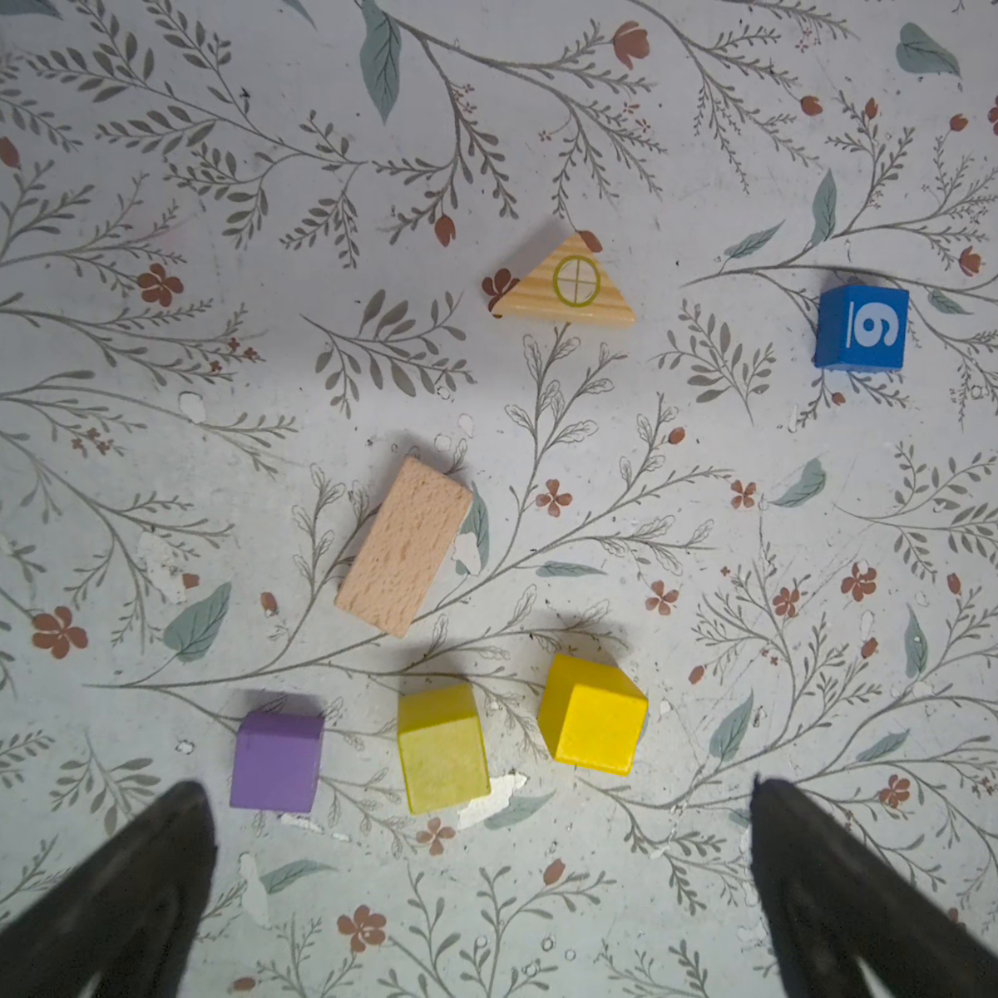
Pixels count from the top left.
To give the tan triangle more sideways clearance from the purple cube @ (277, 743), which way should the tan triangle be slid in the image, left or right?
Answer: right
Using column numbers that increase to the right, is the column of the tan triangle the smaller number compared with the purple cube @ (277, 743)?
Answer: no
